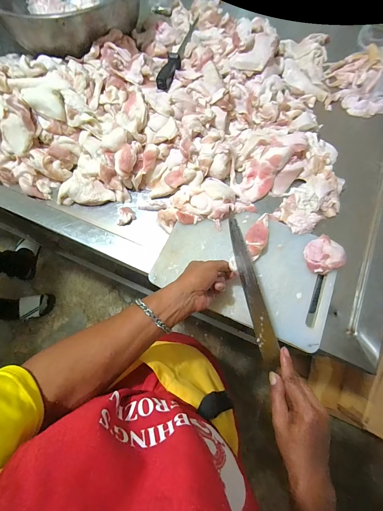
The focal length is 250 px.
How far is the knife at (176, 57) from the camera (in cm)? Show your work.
Edges: (198, 17), (159, 89)
Physical span parallel to the image plane: about 22.2 cm
Span in pixels = sqrt((198 - 159)^2 + (89 - 17)^2) = 82 px
Depth = focal length * physical span / span in pixels = 250 * 22.2 / 82 = 67.7 cm
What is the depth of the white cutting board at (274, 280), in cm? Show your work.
Edges: (169, 234), (330, 303)
Physical span parallel to the image plane: about 36.2 cm
Span in pixels = sqrt((330 - 169)^2 + (303 - 234)^2) = 175 px
Depth = focal length * physical span / span in pixels = 250 * 36.2 / 175 = 51.7 cm
